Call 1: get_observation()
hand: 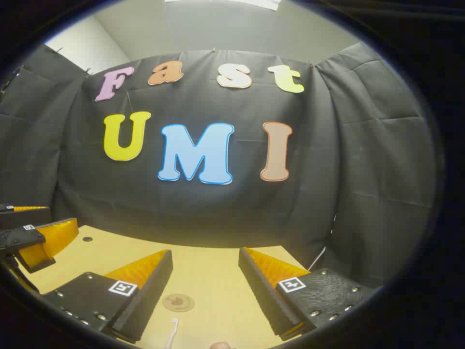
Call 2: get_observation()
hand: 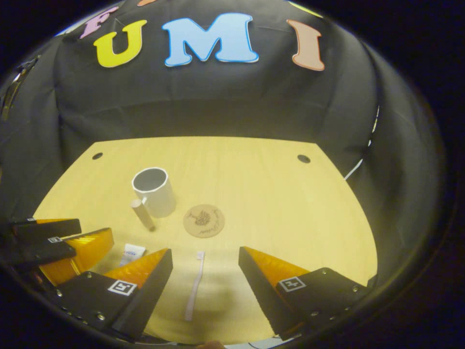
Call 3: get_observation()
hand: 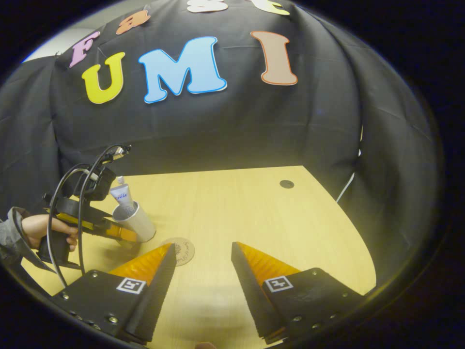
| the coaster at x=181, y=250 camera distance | 0.267m |
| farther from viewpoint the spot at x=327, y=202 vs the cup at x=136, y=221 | the spot at x=327, y=202 |
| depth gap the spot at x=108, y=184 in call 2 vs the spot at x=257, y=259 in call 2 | 0.254m |
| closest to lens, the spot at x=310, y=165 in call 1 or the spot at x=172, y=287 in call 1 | the spot at x=172, y=287 in call 1 |
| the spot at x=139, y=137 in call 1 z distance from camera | 0.661m |
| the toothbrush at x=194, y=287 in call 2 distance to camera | 0.182m |
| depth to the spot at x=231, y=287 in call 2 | 0.195m |
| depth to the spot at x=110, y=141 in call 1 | 0.640m |
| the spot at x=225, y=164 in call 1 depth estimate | 0.658m |
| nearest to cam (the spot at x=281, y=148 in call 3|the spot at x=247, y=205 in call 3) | the spot at x=247, y=205 in call 3 |
